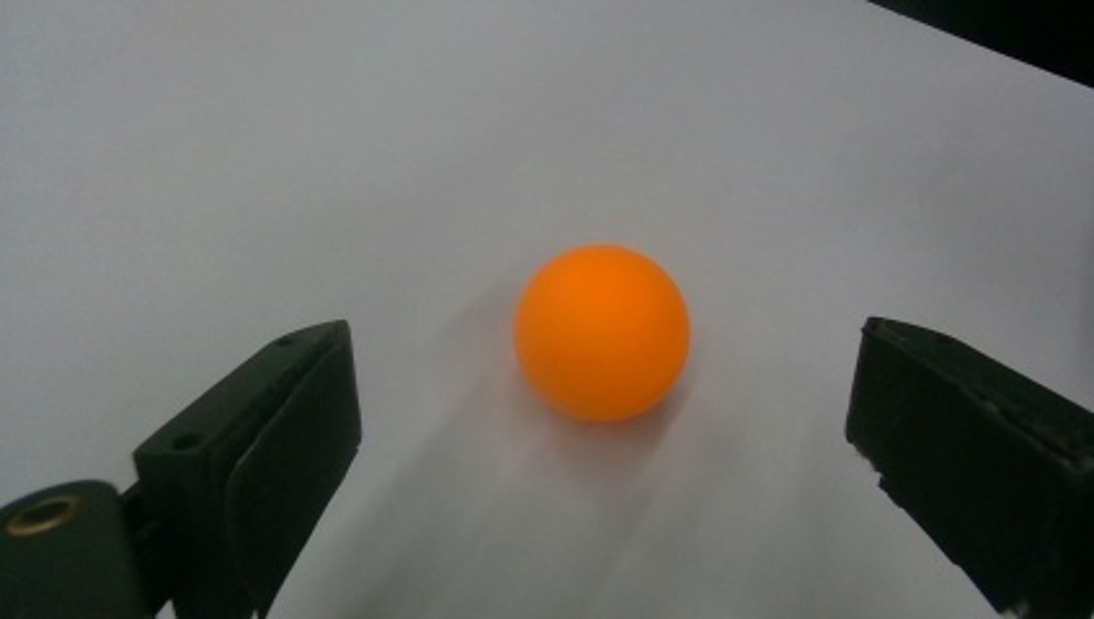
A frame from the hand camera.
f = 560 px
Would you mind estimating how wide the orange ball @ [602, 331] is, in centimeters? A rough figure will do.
4 cm

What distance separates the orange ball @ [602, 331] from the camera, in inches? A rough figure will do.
It's roughly 4 in from the lens.

